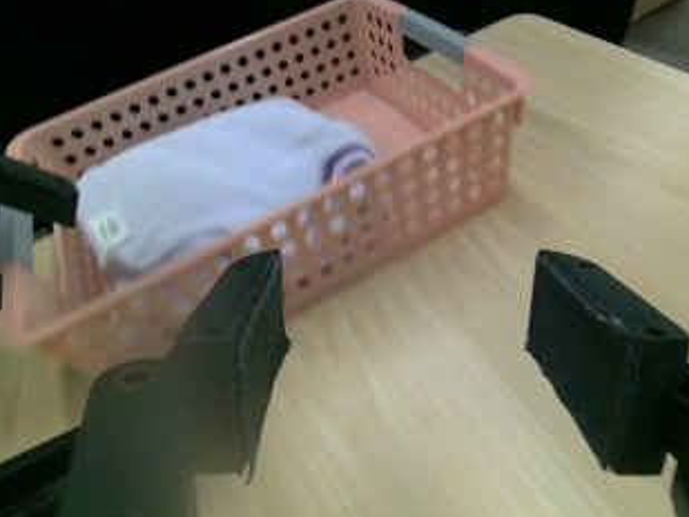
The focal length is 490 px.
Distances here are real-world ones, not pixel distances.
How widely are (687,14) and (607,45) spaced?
1.538m

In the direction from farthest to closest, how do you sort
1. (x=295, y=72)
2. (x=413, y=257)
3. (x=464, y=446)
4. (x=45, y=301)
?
1. (x=295, y=72)
2. (x=413, y=257)
3. (x=45, y=301)
4. (x=464, y=446)

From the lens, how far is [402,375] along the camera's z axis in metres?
0.255

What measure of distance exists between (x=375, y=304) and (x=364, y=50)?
25.3 centimetres

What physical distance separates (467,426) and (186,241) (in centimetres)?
19.3

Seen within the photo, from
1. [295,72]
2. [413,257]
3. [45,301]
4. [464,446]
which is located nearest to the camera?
[464,446]

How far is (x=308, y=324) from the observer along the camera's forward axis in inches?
11.46

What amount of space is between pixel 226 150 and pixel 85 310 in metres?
0.157

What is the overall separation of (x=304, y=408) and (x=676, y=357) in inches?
8.36

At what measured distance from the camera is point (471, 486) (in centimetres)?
21.2

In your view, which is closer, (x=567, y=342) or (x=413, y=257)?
(x=567, y=342)

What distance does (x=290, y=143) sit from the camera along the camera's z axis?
1.114 ft

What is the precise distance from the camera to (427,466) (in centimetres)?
22.3

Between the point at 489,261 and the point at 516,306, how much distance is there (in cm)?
3.5

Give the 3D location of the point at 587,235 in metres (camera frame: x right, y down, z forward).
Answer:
(0.148, -0.014, 0.287)

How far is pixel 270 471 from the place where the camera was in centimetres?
23.9

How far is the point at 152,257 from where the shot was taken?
0.975ft

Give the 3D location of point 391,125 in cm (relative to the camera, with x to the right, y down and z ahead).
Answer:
(4.0, -11.2, 40.6)

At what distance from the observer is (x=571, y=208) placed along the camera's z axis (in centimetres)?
30.3

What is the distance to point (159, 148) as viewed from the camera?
340 mm

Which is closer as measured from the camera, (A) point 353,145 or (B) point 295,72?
(A) point 353,145

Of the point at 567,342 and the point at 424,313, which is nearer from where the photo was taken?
the point at 567,342

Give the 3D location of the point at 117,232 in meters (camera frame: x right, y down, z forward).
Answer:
(-0.142, -0.016, 0.308)
